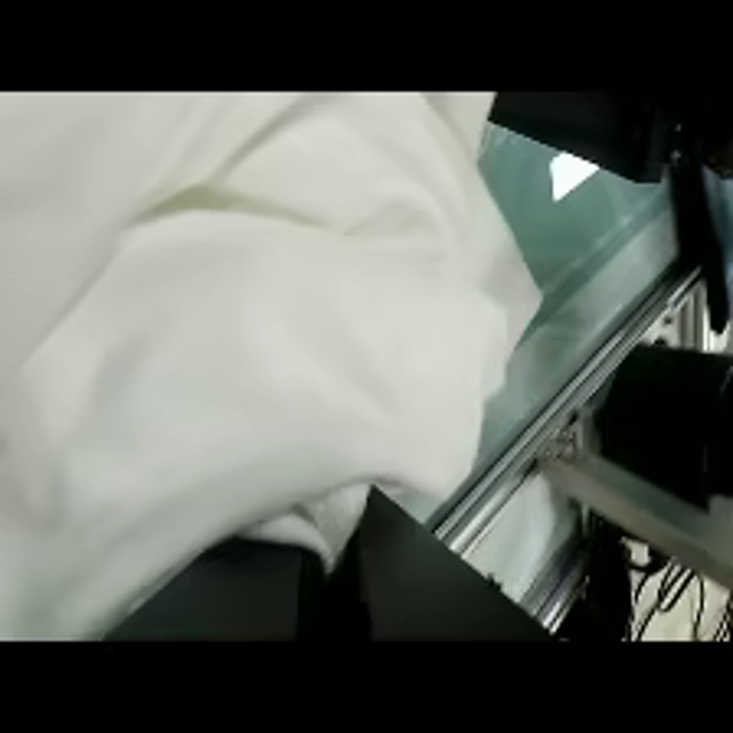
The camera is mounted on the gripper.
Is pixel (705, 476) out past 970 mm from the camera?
No

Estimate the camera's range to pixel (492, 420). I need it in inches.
17.7 in

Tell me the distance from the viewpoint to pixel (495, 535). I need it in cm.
46.2 cm

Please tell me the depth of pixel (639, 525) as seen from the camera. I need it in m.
0.440 m

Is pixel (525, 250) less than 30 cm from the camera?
No

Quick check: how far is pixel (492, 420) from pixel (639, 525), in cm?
10.0 cm

